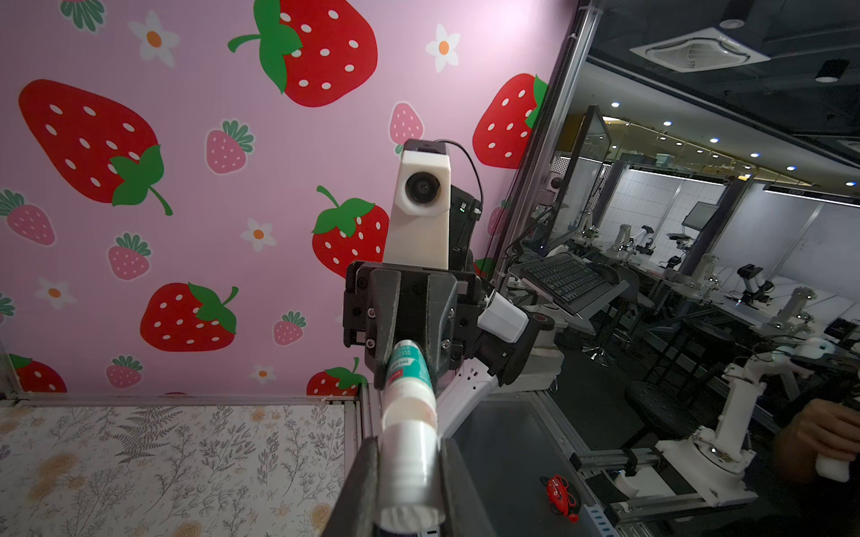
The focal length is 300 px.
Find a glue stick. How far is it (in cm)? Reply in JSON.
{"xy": [410, 509], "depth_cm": 6.5}
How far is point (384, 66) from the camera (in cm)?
51.5
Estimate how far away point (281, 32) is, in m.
0.47
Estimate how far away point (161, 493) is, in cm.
49.9
